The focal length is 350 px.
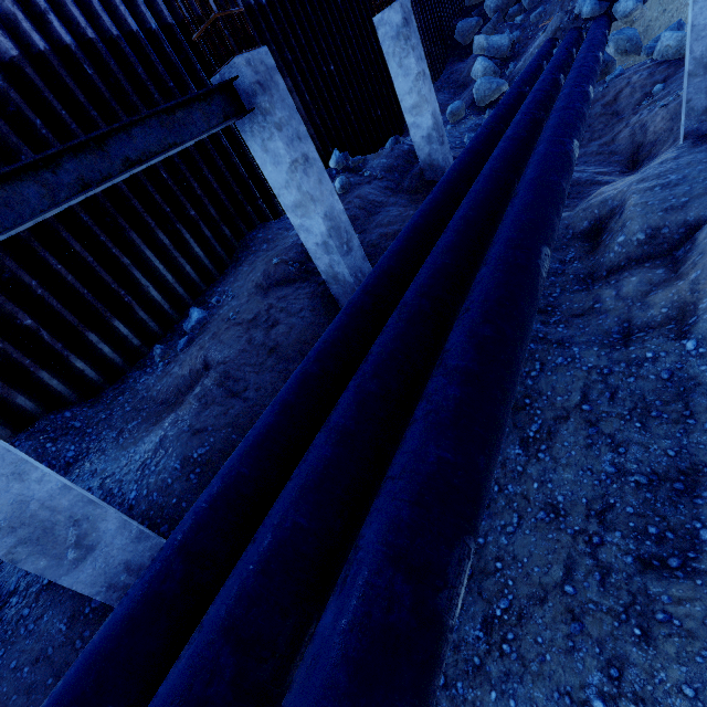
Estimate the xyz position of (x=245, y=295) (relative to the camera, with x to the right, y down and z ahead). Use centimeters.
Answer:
(-228, -123, 750)

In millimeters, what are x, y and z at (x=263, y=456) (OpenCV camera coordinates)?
(-795, 912, 3121)

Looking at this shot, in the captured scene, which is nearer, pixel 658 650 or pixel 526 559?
pixel 658 650

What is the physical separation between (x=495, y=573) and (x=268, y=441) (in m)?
2.65

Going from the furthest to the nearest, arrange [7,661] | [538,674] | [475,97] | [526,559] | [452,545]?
[475,97] → [7,661] → [526,559] → [538,674] → [452,545]

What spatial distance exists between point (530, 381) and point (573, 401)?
56 cm

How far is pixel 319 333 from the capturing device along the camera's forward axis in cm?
639

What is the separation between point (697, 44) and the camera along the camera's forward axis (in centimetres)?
573

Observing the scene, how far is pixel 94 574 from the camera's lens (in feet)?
10.3

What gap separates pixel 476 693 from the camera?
9.44ft

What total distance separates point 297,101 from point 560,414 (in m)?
11.6

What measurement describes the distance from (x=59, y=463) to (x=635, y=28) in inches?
803

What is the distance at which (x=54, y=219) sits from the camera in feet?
20.9

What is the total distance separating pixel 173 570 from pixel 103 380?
5781mm

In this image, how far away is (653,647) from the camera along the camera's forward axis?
2.51m

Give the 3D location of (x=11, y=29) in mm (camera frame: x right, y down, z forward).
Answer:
(-5826, -5525, 6023)

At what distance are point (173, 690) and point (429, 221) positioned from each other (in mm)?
5739

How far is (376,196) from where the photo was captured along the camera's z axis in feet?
29.9

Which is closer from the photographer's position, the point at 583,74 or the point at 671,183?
the point at 671,183

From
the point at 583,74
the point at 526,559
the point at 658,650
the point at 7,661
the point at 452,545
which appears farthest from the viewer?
the point at 583,74

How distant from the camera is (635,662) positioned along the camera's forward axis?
252cm

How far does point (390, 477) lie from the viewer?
2.36 metres

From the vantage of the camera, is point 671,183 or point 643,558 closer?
point 643,558
